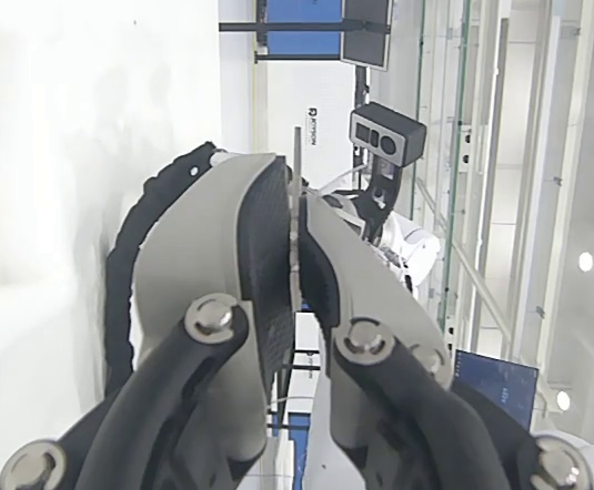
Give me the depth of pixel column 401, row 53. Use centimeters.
585.9 cm, roughly.

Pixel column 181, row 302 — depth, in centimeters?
Its depth is about 10.6 cm.

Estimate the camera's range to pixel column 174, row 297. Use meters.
About 0.106 m.

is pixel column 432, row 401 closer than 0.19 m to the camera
Yes

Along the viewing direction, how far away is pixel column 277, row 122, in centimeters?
Its depth is about 459.9 cm.

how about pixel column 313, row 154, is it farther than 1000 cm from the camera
No

